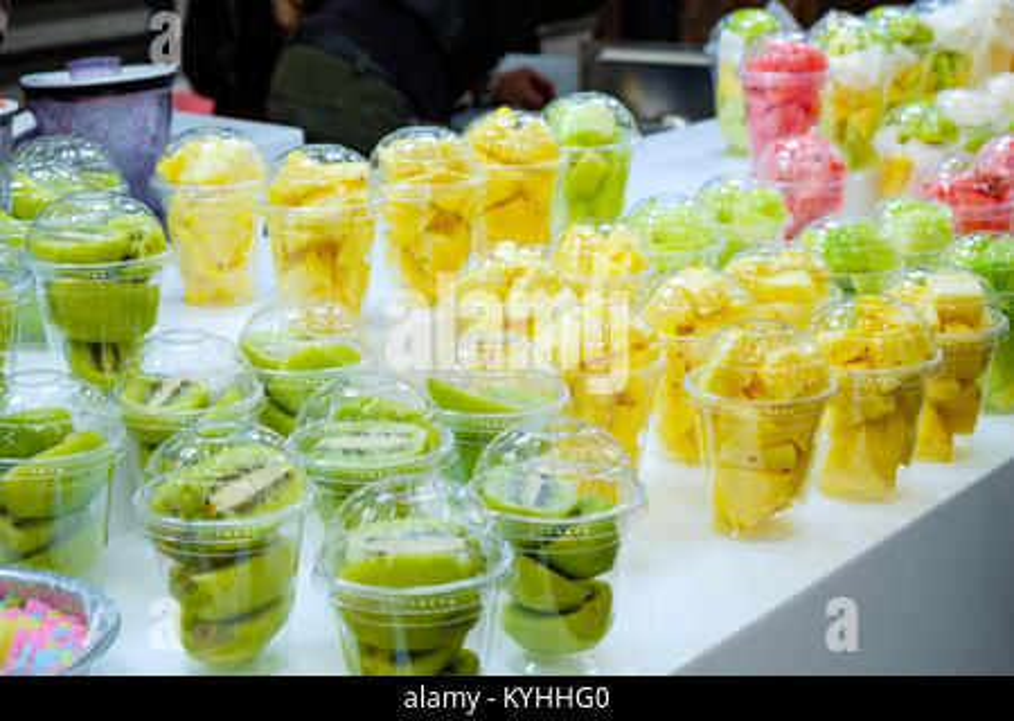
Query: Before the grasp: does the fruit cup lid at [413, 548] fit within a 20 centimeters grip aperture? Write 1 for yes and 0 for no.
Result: 1
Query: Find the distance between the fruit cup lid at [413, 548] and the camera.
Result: Depth: 111.1 centimeters.
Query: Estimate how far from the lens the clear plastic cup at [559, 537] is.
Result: It's about 117.3 centimeters away.
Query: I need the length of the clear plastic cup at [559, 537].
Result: It measures roughly 14.5 centimeters.
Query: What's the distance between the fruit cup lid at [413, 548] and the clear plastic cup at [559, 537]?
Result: Close to 10.0 centimeters.
